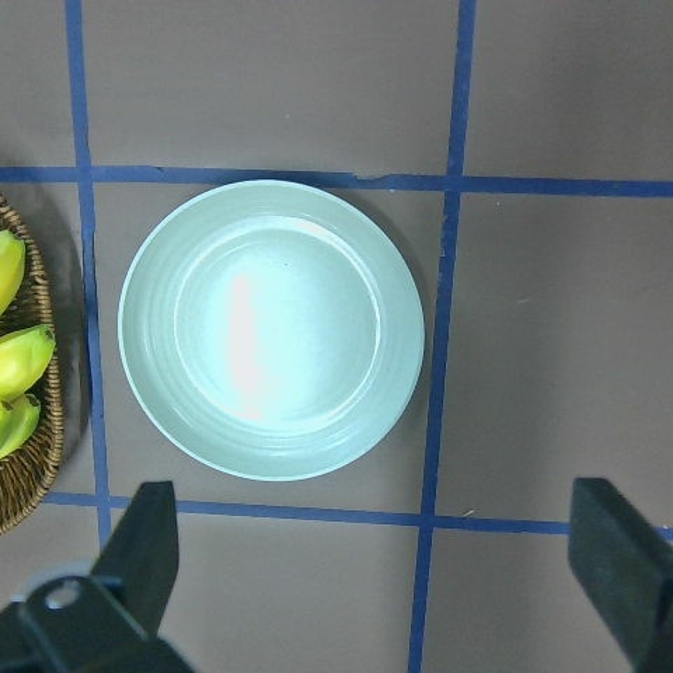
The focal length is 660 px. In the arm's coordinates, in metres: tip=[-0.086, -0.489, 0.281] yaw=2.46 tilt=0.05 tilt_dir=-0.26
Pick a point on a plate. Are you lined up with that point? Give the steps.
Plate: at (272, 314)
Where the gripper would land: (372, 299)
Gap right in the image ~ -0.066 m
Gap up in the image ~ -0.010 m
Image right, in the arm's axes = (cos(yaw), sin(yaw)) = (cos(2.46), sin(2.46)) = (-0.777, 0.630)
Image up, in the arm's axes = (-sin(yaw), cos(yaw)) = (-0.630, -0.777)
Move = gap right * image right + gap up * image up = -0.066 * (-0.777, 0.630) + (-0.010) * (-0.630, -0.777) = (0.058, -0.034) m
New position = tip + move = (-0.086, -0.489) + (0.058, -0.034) = (-0.028, -0.523) m
Distance to move = sqrt(0.058**2 + (-0.034)**2) = 0.067 m
Lined up (within 0.02 m)? 0.067 >= 0.02, so no
